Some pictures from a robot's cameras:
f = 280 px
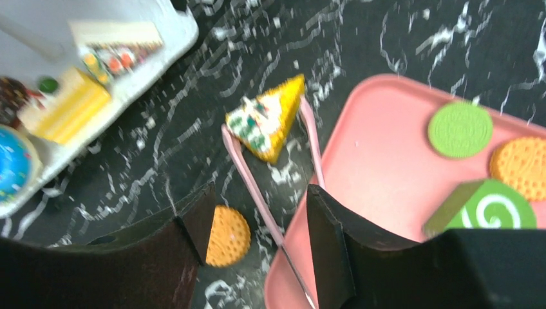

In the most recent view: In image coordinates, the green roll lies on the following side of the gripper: right.
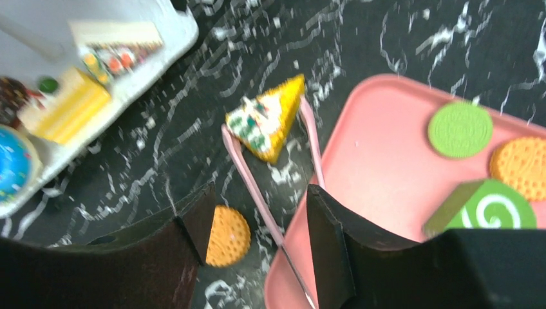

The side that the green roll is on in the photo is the right.
